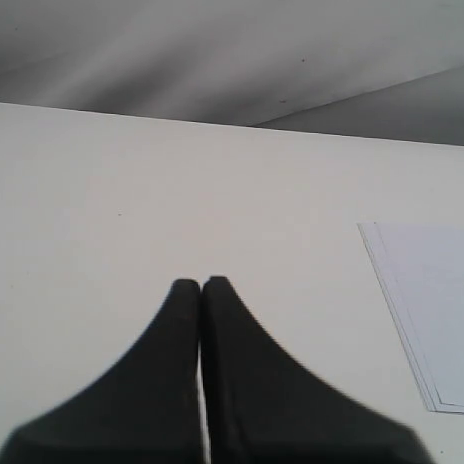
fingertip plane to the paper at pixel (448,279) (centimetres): 27.3
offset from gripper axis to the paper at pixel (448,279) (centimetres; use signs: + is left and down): (-21.4, 13.9)
